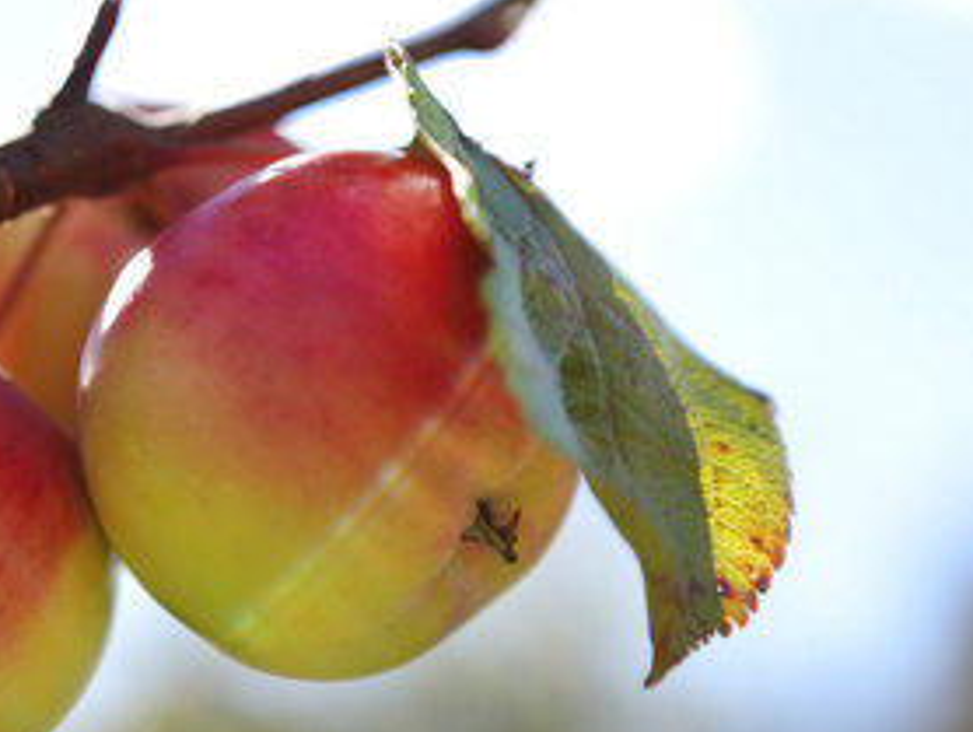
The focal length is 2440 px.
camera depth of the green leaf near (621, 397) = 27.7 centimetres
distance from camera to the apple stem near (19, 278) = 37.3 centimetres
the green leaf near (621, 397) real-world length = 7.5 centimetres
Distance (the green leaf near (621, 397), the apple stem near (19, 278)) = 12.5 centimetres
